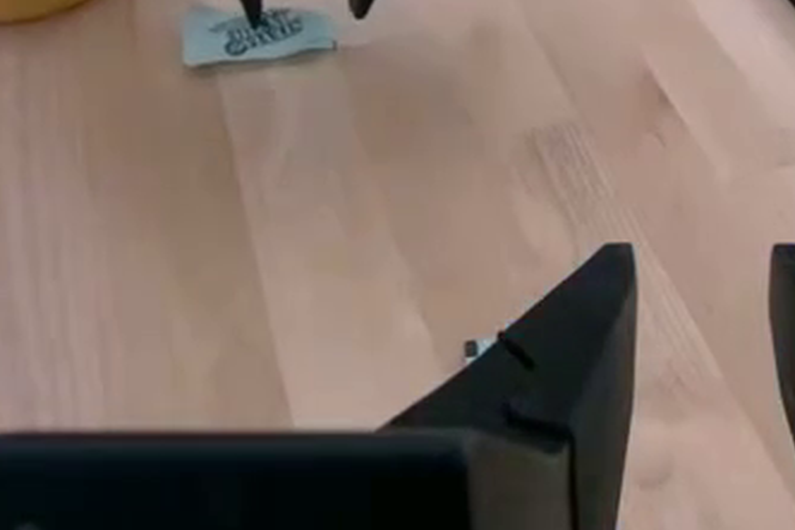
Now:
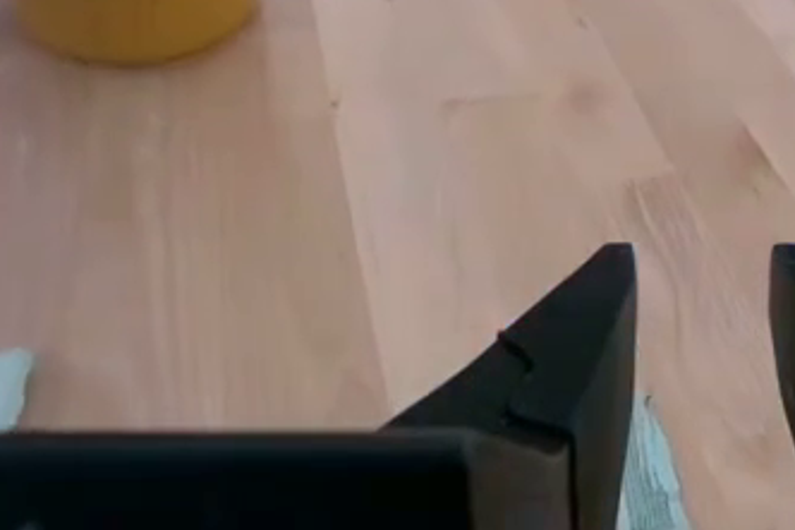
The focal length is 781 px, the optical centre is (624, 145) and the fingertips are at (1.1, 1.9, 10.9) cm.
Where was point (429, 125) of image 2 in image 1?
[321, 74]
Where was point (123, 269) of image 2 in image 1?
out of view
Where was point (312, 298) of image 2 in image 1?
[193, 260]
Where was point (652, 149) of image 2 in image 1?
[555, 96]
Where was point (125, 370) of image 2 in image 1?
out of view
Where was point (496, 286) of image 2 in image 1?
[394, 240]
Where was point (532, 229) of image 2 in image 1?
[430, 179]
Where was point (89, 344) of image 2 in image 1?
out of view
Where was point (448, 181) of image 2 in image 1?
[341, 132]
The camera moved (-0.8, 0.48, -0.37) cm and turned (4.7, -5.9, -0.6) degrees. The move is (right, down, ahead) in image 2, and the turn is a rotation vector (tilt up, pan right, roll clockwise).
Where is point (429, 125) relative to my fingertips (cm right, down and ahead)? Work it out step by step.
Match in image 1: (321, 74)
Lens distortion: small, but the shift is too small to rely on once the turn is undone
Depth: about 34.3 cm
Right of the camera = (x - centre x) * depth / focal length = (429 - 624) * 34.3 / 781 = -8.6 cm
Down from the camera = (y - centre y) * depth / focal length = (125 - 145) * 34.3 / 781 = -0.9 cm
Offset = (right, down, depth) - fingertips = (-8.6, -0.9, 34.3) - (1.1, 1.9, 10.9) = (-9.7, -2.8, 23.4) cm
Between the fingers? no
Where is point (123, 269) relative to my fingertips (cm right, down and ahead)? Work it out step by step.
Match in image 1: out of view, so can't triangulate
Depth: about 26.7 cm
Right of the camera: about -17.3 cm
Down from the camera: about 4.3 cm
Offset = (right, down, depth) - fingertips = (-17.3, 4.3, 26.7) - (1.1, 1.9, 10.9) = (-18.4, 2.4, 15.8) cm
Between the fingers? no
